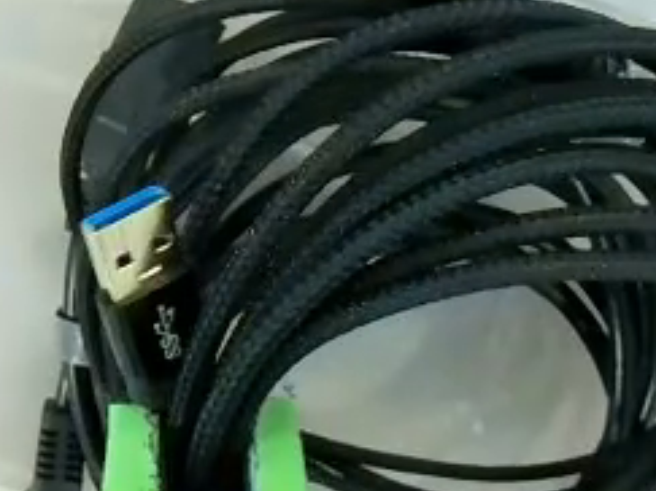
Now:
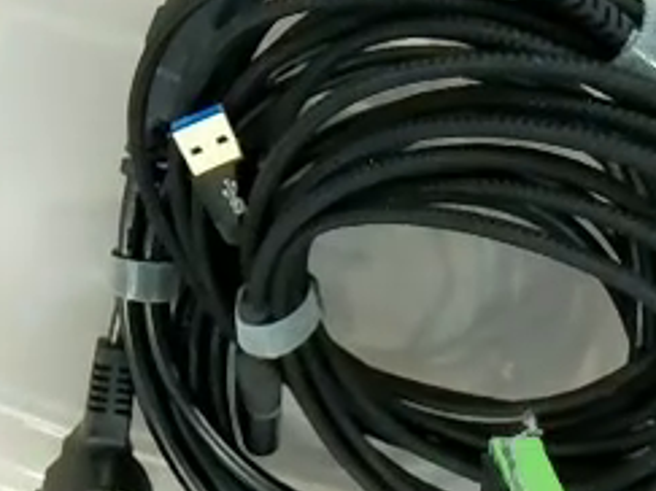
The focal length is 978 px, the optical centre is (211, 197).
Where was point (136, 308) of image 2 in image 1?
[83, 374]
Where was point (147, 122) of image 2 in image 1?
[82, 179]
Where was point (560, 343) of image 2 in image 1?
[533, 392]
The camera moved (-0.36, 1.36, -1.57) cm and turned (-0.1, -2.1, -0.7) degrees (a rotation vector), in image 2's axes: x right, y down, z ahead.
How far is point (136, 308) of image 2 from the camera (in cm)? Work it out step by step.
Match in image 1: (83, 374)
Lens distortion: small
Corrected for the turn = (83, 374) rotated by (0.1, 2.1, 0.7) degrees = (117, 370)
Parallax in y = 370 - 308 = 62 px
Pixels from centre = 370 - 197 = 173 px
Depth = (focal length * move down - pixels from centre * move ahead) / parallax = (978 * 1.36 - 173 * (-1.57)) / 62 = (1330.08 - (-271.61)) / 62 = 1601.69 / 62 = 25.8 cm
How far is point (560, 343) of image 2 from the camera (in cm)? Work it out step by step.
Match in image 1: (533, 392)
Lens distortion: too large to triangulate
Estimated depth ≈ 28.4 cm
